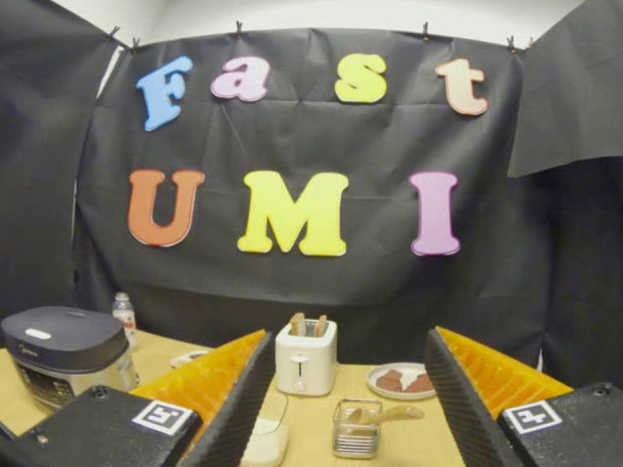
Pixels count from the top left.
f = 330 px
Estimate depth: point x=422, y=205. I'd estimate 105.9 cm.
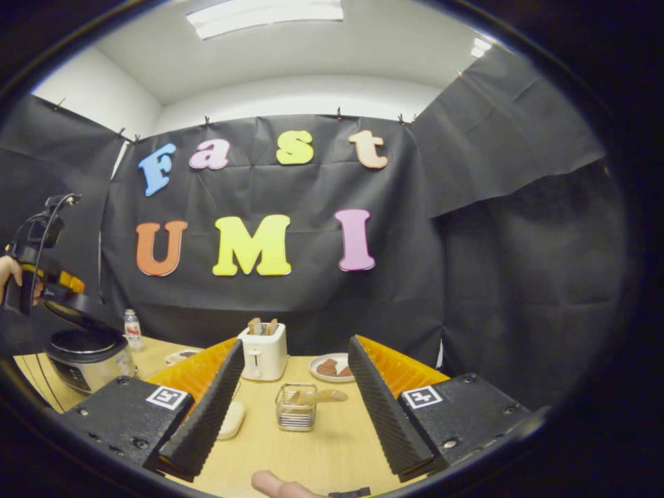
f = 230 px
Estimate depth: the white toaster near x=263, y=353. I'd estimate 55.5 cm.
